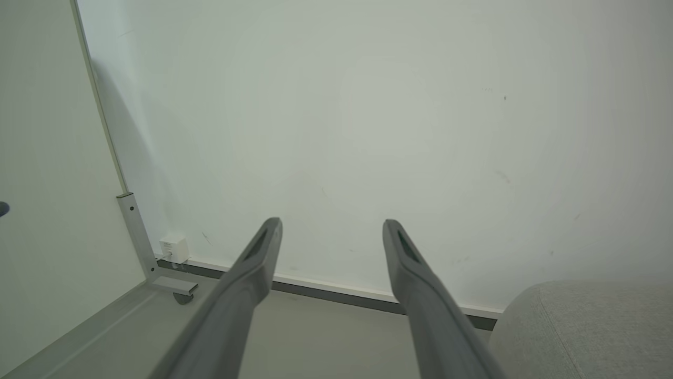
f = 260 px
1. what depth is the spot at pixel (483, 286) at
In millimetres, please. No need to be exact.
667
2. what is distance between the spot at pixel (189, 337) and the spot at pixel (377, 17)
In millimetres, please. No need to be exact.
638
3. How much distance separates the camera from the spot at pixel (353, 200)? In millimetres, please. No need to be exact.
693
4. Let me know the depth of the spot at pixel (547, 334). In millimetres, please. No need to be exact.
316
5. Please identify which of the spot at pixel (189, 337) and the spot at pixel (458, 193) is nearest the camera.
spot at pixel (189, 337)
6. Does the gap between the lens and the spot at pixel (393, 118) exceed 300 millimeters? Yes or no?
Yes
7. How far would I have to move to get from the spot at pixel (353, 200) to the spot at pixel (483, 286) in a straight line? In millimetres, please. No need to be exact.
410
